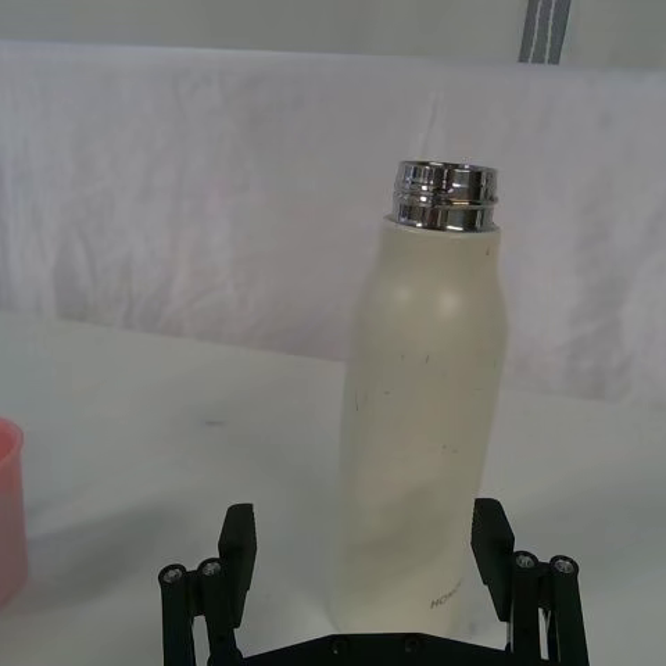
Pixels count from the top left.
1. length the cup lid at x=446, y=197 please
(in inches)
1.6
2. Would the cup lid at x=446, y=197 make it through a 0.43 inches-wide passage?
No
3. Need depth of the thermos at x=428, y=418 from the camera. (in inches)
8.6
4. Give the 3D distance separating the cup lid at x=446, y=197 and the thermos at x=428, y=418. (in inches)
3.4
